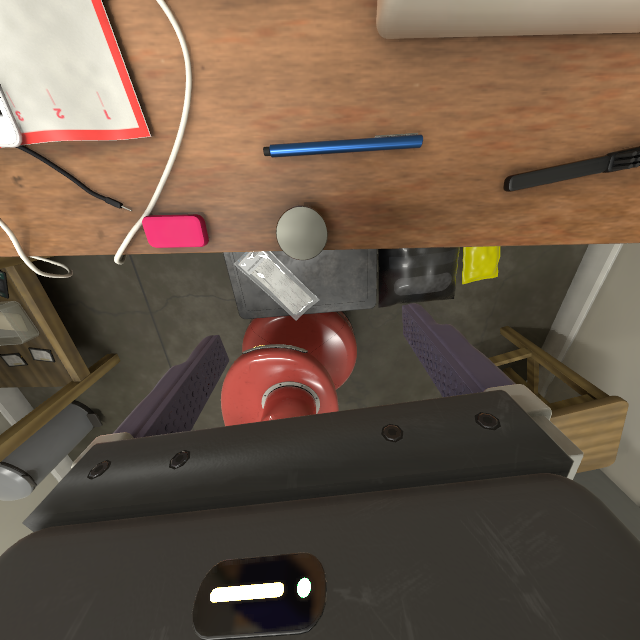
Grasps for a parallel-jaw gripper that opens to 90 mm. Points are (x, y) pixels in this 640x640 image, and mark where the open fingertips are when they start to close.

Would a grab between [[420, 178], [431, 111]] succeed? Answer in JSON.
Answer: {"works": false, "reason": "slips"}

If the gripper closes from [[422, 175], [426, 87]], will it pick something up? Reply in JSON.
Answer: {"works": false, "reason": "off_balance"}

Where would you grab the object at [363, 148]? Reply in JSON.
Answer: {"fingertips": [[342, 166], [343, 125]]}

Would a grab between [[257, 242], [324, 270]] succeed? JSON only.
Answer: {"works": false, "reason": "slips"}

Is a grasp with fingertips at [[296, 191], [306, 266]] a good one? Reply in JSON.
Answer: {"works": true}

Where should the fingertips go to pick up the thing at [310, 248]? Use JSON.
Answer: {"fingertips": [[267, 213], [336, 248]]}

